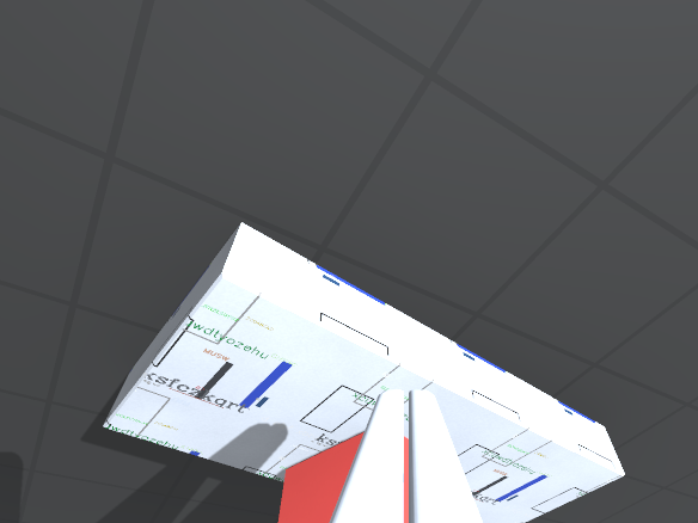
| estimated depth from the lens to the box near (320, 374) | 14.2 cm |
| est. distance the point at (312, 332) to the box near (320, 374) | 1.9 cm |
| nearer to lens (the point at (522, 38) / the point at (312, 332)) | The point at (522, 38) |
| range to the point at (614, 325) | 15.8 cm |
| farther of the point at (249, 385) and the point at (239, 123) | The point at (249, 385) |
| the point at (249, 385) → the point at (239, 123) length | 7.7 cm |
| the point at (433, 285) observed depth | 15.0 cm |
